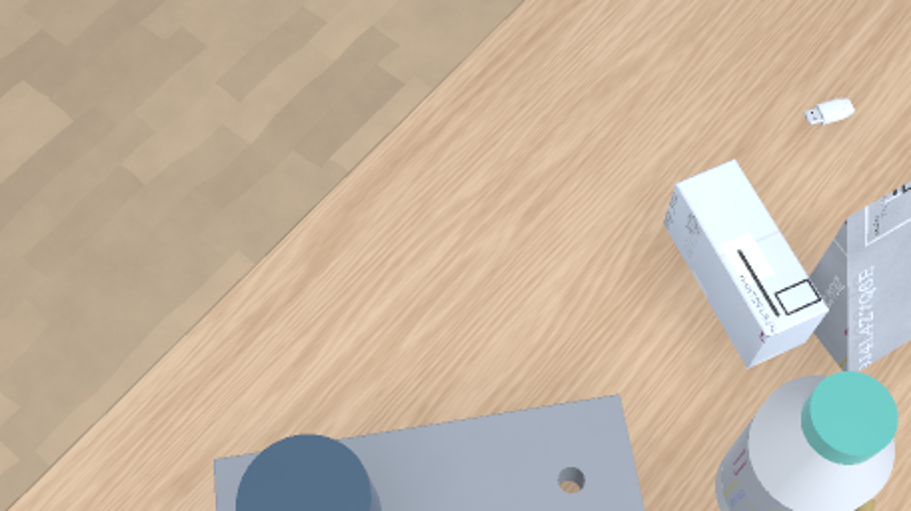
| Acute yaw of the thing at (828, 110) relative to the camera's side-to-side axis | 16 deg |
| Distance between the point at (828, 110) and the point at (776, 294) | 13 centimeters |
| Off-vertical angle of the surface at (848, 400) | 90 deg |
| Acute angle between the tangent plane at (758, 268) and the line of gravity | 90 deg |
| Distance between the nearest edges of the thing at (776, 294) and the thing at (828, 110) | 7 centimeters |
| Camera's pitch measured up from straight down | 25 deg |
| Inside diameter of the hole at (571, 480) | 1 centimeter |
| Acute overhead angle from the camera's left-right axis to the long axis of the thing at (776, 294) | 66 deg |
